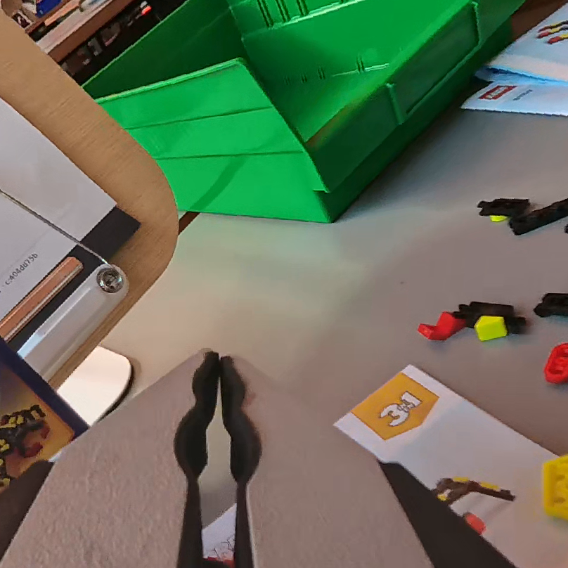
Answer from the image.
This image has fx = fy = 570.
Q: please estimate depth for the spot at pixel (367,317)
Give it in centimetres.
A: approx. 26.8 centimeters
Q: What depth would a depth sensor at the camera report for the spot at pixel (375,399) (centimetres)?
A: approx. 22.1 centimeters
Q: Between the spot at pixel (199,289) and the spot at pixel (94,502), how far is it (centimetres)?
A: approx. 28.6 centimeters
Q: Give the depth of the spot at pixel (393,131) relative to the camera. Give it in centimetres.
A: approx. 36.1 centimeters
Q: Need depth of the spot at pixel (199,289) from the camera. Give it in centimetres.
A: approx. 36.3 centimeters
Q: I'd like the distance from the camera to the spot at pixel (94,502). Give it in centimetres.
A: approx. 7.9 centimeters
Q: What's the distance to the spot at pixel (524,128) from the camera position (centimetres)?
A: approx. 33.8 centimeters
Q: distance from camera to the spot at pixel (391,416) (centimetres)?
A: approx. 21.1 centimeters
